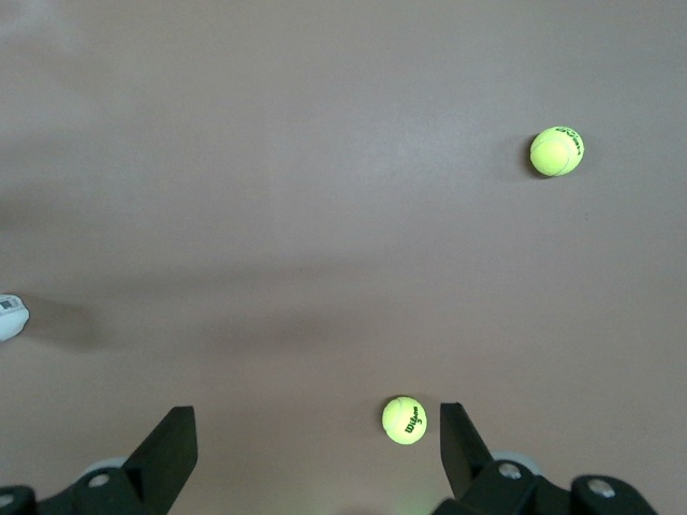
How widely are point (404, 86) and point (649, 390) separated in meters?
0.617

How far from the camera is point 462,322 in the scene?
2.146 feet

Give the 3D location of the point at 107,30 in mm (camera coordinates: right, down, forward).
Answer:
(-349, -336, 603)

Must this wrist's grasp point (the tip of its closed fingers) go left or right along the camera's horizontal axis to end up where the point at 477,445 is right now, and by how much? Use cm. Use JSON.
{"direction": "right", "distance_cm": 4.8}

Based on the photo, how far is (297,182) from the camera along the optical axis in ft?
2.065

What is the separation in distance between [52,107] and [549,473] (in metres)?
0.985

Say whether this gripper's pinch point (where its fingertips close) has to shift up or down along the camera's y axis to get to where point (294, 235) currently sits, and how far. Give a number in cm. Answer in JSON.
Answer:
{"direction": "up", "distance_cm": 9.6}

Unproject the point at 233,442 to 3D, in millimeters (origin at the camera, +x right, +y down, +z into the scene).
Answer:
(-191, 311, 700)

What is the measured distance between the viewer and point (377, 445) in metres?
0.692

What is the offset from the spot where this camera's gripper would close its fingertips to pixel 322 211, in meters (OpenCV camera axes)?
(-0.025, -0.132, 0.471)

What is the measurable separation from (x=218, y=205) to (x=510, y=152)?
17.58 inches

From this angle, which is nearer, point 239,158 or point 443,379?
point 239,158

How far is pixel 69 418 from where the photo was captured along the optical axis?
0.702m

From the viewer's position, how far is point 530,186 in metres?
0.619

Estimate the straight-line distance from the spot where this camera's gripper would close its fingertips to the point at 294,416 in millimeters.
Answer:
567

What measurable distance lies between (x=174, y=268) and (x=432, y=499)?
57.8cm

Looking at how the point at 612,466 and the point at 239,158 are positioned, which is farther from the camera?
the point at 612,466

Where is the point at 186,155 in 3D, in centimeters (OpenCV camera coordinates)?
(-24.3, -15.8, 62.8)

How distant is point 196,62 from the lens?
0.607 m

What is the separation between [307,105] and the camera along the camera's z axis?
611mm

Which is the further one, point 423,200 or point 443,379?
point 443,379

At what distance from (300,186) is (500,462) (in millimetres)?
558

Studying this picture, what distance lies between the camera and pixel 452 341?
66.0 centimetres

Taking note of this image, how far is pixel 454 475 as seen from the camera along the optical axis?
13.0cm

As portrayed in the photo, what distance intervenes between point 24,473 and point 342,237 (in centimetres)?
69.5
